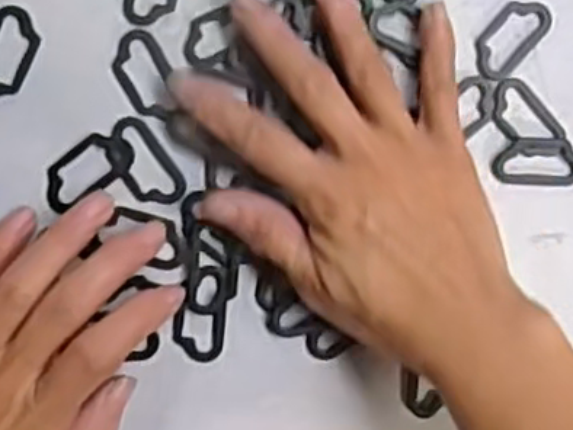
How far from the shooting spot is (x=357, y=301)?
365 mm

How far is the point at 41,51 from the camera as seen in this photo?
0.385 m

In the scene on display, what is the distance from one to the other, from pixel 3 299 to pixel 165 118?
0.093 m

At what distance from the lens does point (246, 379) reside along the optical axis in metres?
0.408

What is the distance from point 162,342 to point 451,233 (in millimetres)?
125

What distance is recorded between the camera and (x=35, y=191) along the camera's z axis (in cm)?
38.9

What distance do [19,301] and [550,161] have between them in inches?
8.72

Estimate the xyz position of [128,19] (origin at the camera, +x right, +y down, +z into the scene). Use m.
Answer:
(-0.063, -0.078, 0.387)

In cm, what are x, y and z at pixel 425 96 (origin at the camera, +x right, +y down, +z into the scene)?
(5.6, -4.8, 38.8)

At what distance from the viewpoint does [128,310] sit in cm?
36.5

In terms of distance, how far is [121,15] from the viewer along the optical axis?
0.386 m

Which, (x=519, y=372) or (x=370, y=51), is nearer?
(x=519, y=372)

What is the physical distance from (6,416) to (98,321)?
46mm

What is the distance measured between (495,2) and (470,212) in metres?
0.093

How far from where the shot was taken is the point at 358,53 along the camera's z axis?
0.378m

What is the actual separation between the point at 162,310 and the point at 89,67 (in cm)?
10.0

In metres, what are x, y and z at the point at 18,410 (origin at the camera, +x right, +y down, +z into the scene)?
(-0.097, 0.070, 0.363)

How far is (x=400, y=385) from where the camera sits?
16.44 inches

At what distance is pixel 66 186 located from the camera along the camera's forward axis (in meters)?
0.390
